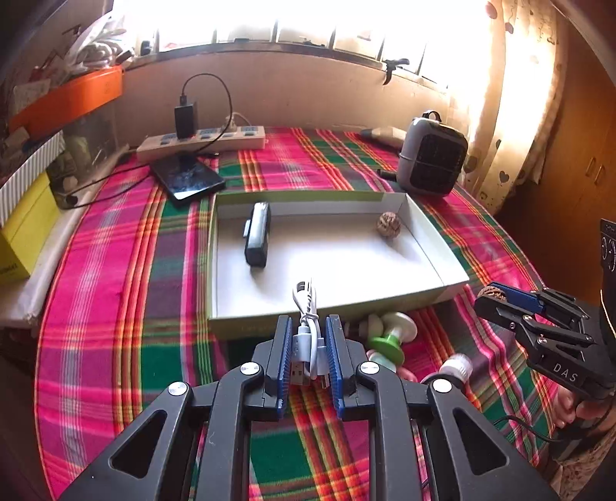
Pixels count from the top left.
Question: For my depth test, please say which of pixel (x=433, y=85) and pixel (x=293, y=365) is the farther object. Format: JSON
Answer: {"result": "pixel (x=433, y=85)"}

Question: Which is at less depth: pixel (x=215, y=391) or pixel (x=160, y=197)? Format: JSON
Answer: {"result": "pixel (x=215, y=391)"}

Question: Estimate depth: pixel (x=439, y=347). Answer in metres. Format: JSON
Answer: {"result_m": 0.189}

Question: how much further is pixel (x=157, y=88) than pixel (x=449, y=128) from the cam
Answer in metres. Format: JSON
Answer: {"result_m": 0.065}

